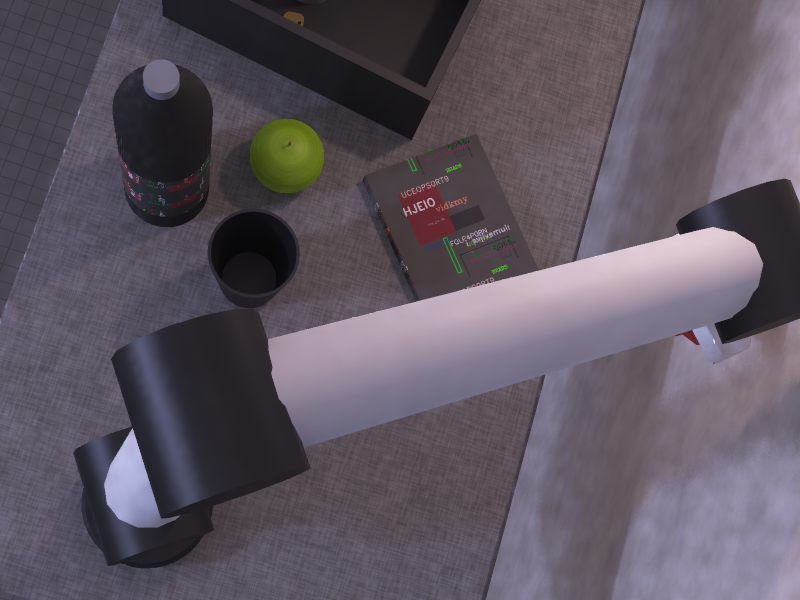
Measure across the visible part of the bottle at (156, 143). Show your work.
Actual size ≈ 8.3 cm
Opposite edges: (117, 143), (211, 143)
Size in the image = 211 - 117 = 94 px
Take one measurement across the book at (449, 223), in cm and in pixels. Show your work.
Actual size ≈ 13.5 cm
Opposite edges: (393, 248), (506, 199)
Size in the image = √((506 - 393)² + (248 - 199)²) = 123 px
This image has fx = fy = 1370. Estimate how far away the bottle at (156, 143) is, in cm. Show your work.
Depth = focal length · actual size / size in the image = 1370 · 8.3 / 94 = 121.0 cm
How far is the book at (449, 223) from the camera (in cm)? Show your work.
Depth = focal length · actual size / size in the image = 1370 · 13.5 / 123 = 150.4 cm
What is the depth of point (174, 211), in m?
1.374
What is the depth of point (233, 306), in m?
1.420
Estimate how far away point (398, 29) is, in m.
1.512
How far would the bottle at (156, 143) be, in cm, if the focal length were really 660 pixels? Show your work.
Depth = focal length · actual size / size in the image = 660 · 8.3 / 94 = 58.3 cm
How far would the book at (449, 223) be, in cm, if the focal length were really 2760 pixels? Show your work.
Depth = focal length · actual size / size in the image = 2760 · 13.5 / 123 = 302.9 cm
